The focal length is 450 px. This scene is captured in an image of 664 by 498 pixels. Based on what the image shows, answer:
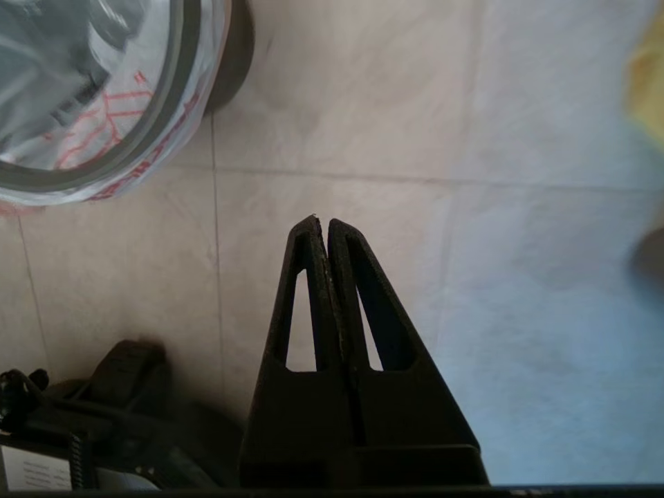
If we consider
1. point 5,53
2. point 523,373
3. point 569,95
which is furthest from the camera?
point 523,373

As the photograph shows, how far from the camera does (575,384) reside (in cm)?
63.6

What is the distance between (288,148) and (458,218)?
230 mm

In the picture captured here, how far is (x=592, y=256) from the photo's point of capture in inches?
22.66

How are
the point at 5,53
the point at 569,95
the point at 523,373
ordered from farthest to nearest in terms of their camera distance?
the point at 523,373 > the point at 569,95 > the point at 5,53

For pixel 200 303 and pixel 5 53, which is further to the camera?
pixel 200 303

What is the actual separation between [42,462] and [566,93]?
0.684 m

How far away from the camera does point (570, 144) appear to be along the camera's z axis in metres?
0.532

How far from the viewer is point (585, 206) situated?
556 millimetres

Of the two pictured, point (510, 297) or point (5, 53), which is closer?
point (5, 53)

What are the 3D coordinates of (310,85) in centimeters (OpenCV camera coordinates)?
(-2.7, -19.7, 53.6)

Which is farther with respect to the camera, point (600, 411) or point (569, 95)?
point (600, 411)

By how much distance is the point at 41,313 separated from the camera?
0.677 m

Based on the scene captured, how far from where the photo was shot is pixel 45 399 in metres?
0.488

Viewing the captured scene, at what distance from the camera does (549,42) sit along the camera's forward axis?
0.495 m

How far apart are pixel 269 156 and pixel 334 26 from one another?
16.9 cm

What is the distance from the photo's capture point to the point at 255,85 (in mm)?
544

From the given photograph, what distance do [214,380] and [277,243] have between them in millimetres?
253

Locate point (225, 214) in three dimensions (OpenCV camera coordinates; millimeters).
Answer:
(-147, -47, 597)

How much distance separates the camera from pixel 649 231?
0.559 m

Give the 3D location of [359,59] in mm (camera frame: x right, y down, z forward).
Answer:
(30, -219, 519)

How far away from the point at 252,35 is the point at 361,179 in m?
0.216

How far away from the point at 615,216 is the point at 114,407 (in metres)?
0.646
